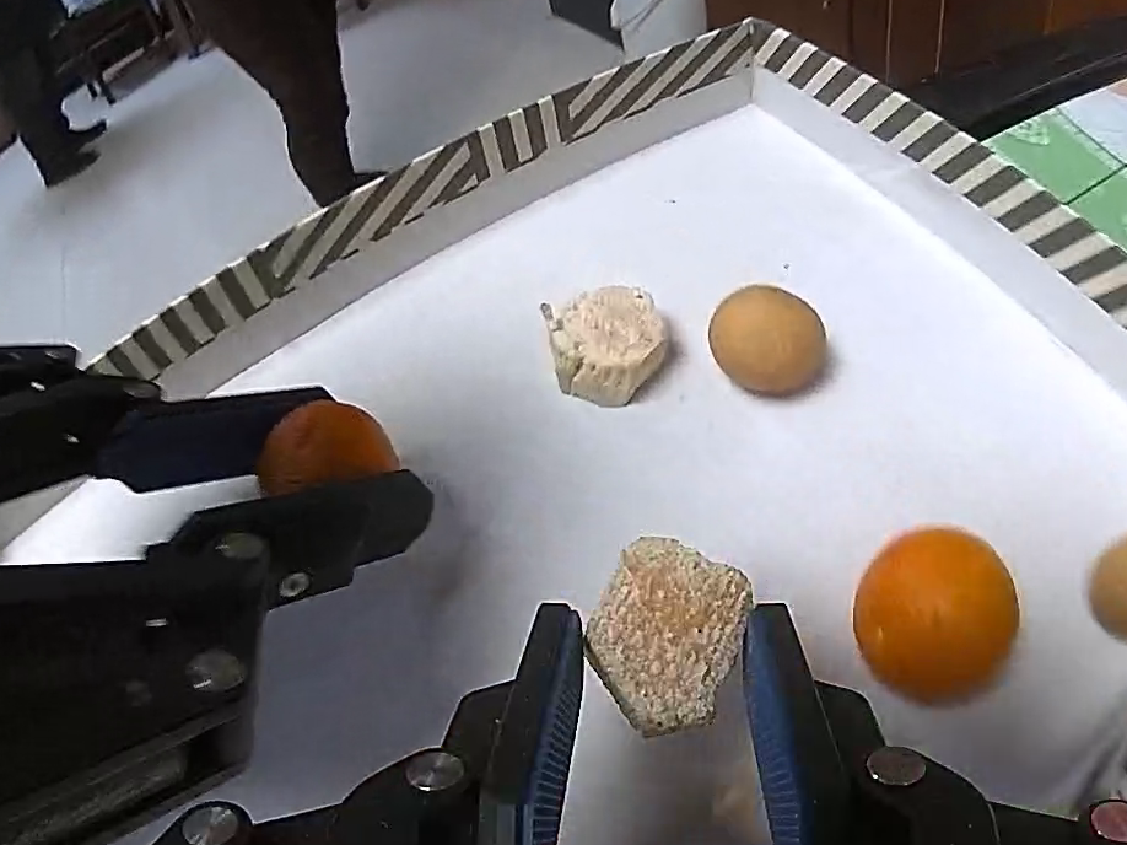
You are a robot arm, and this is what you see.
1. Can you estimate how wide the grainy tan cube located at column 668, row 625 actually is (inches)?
0.9
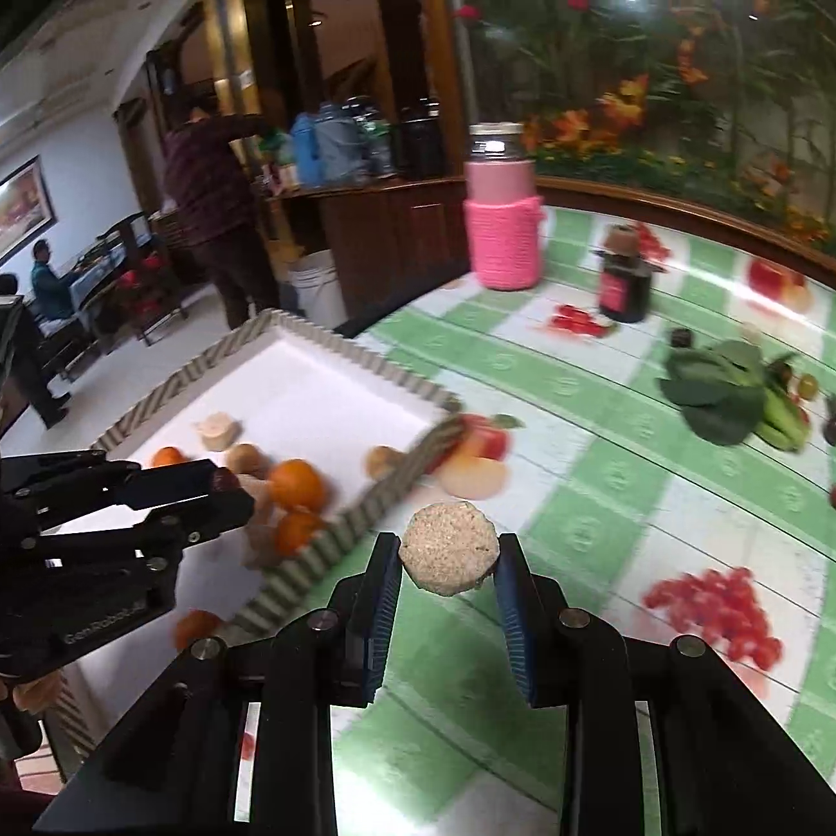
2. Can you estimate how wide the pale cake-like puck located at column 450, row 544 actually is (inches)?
1.1
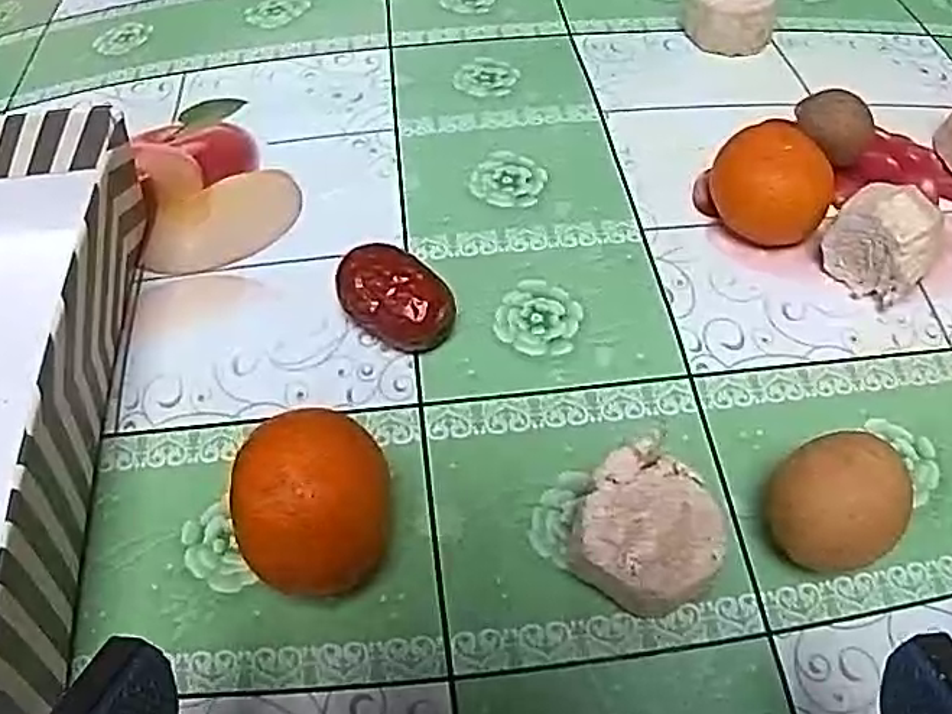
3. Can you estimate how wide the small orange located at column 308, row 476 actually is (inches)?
1.1
